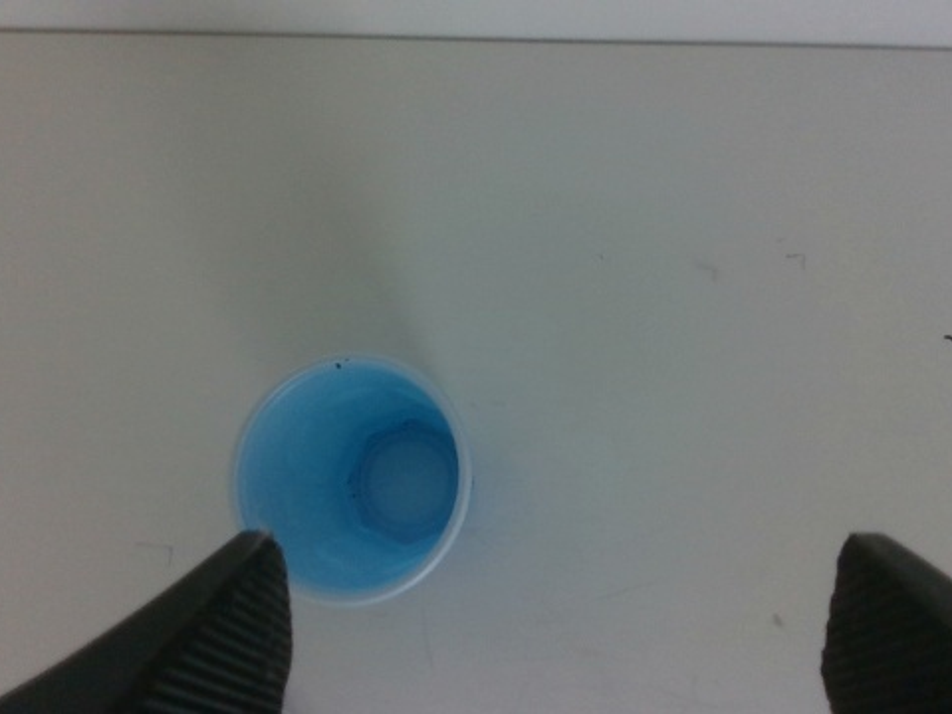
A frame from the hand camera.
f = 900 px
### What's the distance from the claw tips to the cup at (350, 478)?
22.8 cm

